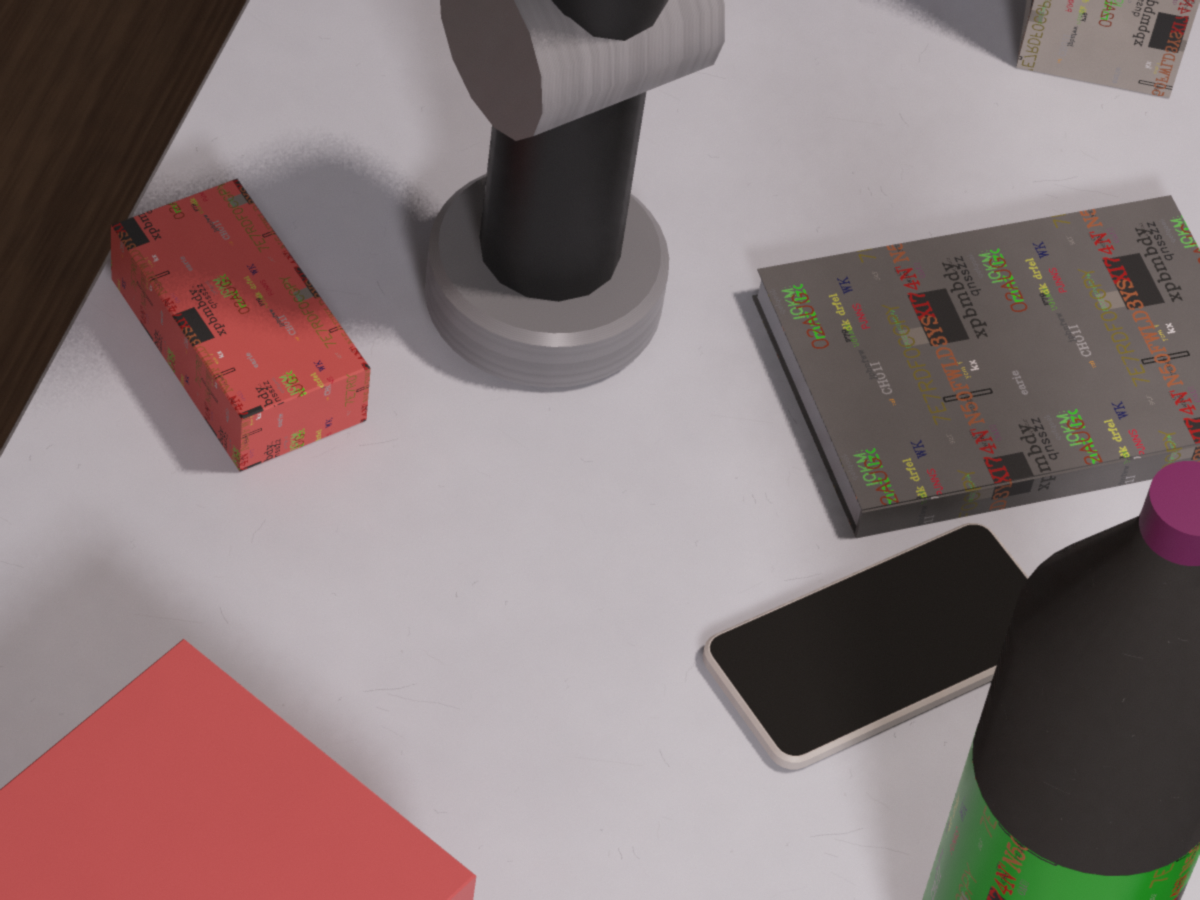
- the box near (239, 324) z distance from camera: 1.56 metres
- distance camera to the phone near (870, 646): 1.52 metres
- depth of the book near (995, 362): 1.61 metres
